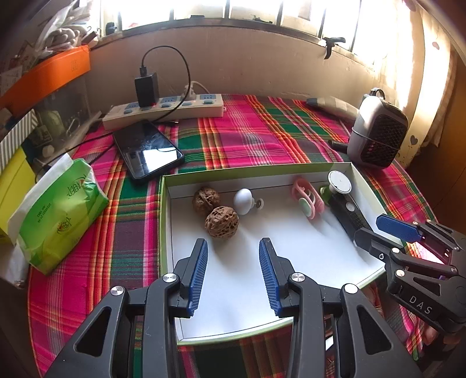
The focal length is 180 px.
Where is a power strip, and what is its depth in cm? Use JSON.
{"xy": [206, 105], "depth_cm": 29.9}
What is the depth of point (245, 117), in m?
0.328
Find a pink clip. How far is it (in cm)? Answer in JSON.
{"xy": [303, 192], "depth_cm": 18.5}
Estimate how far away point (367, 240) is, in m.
0.122
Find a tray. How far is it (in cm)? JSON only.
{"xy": [233, 309], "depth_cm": 12.4}
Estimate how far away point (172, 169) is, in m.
0.218
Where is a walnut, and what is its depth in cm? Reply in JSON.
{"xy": [222, 222], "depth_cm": 14.5}
